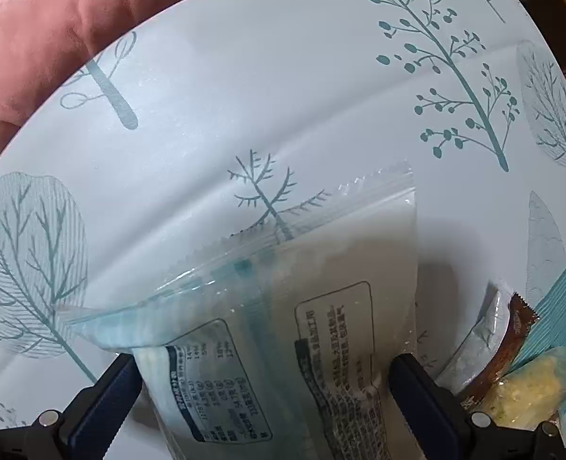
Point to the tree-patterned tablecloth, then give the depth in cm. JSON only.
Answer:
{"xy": [217, 119], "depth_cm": 9.0}

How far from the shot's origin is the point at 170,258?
0.304 ft

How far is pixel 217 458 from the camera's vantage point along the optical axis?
0.07m

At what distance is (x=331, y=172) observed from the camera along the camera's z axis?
0.317 ft

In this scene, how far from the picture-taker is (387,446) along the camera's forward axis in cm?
8.6

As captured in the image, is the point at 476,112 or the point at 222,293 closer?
the point at 222,293

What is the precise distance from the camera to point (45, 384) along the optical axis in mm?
89

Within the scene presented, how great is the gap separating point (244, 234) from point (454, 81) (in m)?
0.11

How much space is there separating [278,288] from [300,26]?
0.09 m

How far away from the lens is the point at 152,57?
3.32 inches

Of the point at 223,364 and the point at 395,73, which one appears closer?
the point at 223,364

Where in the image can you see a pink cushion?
(4,71)

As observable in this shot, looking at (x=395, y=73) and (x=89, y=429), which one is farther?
(x=395, y=73)

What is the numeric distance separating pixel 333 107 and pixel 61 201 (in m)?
0.10

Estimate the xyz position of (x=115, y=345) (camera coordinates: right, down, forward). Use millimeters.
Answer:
(-56, 37, 80)

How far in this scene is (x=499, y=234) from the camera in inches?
4.28

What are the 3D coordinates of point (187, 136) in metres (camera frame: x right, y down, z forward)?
(-0.031, -0.032, 0.089)

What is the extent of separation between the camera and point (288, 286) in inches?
2.99

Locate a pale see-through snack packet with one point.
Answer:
(246, 417)

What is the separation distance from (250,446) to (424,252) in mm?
94
